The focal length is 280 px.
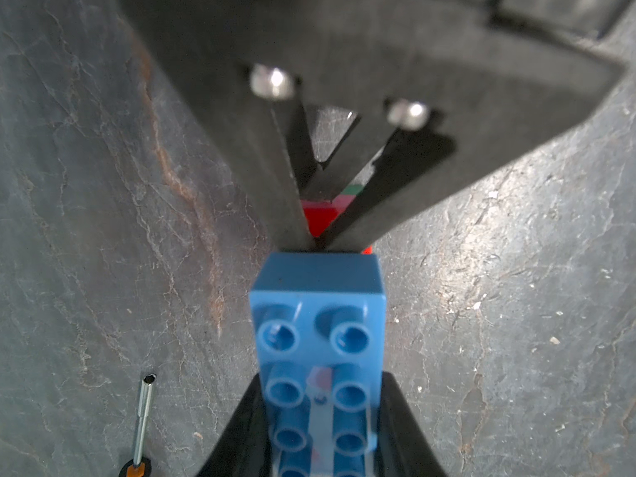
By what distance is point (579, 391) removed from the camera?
18.3 centimetres

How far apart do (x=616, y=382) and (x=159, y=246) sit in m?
0.302

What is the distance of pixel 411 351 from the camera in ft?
0.607

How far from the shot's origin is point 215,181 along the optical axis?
6.16 inches

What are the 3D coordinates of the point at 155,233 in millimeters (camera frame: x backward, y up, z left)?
(-173, 3, 100)

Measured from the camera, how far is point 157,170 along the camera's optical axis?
158 mm

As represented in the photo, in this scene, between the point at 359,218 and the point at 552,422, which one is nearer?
the point at 359,218

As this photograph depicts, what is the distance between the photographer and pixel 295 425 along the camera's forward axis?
0.075 meters

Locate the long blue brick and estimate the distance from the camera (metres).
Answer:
(319, 286), 0.068 metres

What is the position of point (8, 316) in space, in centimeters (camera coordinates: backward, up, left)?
(-21.0, -5.4, 23.1)

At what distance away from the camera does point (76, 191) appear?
16.8 centimetres

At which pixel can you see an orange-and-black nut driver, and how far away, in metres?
[139, 433], 0.233 metres

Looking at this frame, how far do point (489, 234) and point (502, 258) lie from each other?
0.016 m

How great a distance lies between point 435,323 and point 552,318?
67 mm

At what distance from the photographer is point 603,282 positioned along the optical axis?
155 mm

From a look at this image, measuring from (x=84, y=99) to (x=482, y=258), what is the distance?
0.231 m

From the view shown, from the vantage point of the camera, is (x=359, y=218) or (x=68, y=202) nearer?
(x=359, y=218)

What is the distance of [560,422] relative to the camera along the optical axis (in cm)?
19.4

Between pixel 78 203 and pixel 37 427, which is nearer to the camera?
pixel 78 203
